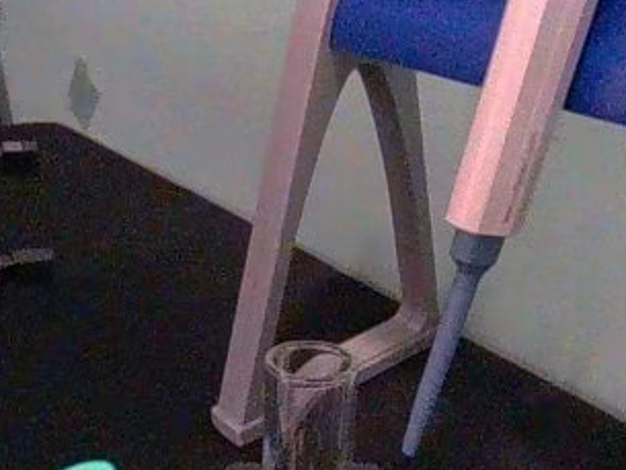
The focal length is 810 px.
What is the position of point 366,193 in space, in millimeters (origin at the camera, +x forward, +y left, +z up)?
(564, -36, 28)

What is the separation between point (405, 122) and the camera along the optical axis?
0.426m

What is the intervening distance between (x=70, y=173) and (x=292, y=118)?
0.441m

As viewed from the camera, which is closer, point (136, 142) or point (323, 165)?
point (323, 165)

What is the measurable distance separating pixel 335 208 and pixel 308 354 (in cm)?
44.9

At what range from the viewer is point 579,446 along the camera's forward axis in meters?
0.430

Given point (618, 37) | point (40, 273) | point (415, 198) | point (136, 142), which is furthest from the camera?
point (136, 142)

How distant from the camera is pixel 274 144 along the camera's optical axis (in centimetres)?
38.5

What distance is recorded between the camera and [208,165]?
0.703 meters

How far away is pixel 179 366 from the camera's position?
1.593 feet

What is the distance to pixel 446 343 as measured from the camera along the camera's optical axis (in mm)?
307

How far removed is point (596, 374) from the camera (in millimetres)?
463

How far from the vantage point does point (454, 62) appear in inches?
12.55

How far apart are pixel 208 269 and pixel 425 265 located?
18.3 centimetres

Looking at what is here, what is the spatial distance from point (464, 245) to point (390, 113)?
0.150 meters

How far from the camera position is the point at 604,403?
1.527 feet

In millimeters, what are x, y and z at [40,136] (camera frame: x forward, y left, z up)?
(848, 292, 105)

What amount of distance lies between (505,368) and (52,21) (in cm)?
61.1

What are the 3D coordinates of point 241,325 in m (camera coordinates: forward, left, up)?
(0.414, 0.037, -0.046)

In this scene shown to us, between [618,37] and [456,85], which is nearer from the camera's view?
[618,37]

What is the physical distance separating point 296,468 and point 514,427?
327 millimetres

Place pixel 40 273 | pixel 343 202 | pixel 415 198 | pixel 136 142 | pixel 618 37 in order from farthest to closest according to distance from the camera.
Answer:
pixel 136 142 → pixel 343 202 → pixel 415 198 → pixel 40 273 → pixel 618 37

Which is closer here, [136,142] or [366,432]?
[366,432]
